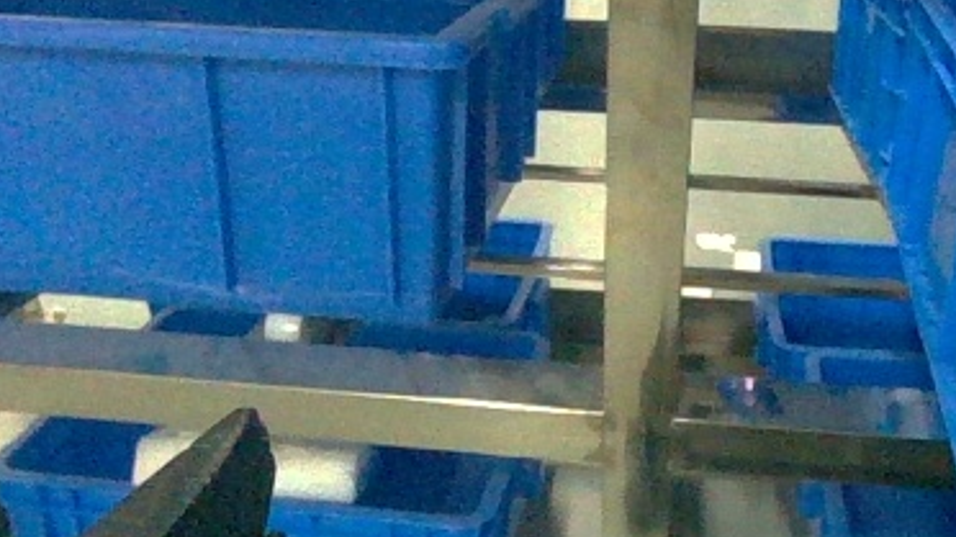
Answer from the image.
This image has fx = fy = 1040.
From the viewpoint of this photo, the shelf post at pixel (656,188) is 48 centimeters away.
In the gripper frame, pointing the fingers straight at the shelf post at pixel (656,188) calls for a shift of 1 centimeter right and 18 centimeters down.
